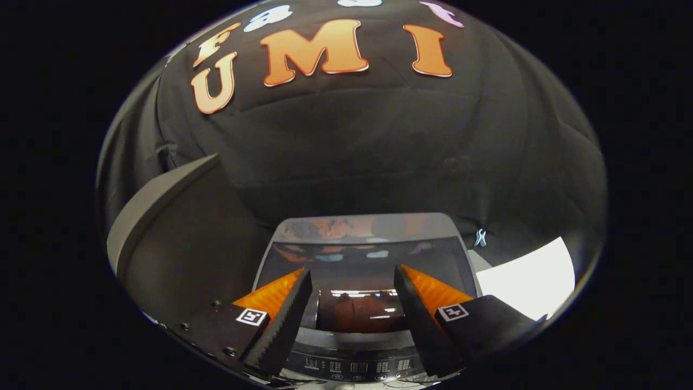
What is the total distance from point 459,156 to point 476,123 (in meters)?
0.206

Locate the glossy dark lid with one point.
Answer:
(360,271)

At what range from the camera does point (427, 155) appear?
0.658 meters

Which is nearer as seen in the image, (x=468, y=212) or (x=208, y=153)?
(x=208, y=153)

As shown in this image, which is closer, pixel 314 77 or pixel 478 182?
pixel 314 77

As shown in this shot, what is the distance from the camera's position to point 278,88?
460 millimetres

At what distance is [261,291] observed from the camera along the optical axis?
0.321ft

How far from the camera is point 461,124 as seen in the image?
553 millimetres

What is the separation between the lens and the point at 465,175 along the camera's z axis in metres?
0.723

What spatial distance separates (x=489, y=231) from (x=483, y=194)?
51.0cm

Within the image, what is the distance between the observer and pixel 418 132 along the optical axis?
0.595m

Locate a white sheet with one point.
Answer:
[528, 285]

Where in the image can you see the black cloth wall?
(379,156)

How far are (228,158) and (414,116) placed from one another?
0.835 metres

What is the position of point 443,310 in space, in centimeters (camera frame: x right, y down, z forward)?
(5.1, 7.1, 6.5)

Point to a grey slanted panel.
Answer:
(162, 216)

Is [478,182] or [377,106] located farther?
[478,182]

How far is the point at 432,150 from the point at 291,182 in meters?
0.624

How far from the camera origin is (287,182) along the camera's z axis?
0.734 metres

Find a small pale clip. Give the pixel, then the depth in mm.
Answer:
(480, 238), 1012 mm

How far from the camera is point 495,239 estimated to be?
3.351ft

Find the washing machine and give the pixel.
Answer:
(364,338)

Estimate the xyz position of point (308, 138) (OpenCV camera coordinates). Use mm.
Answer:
(-159, -254, 605)
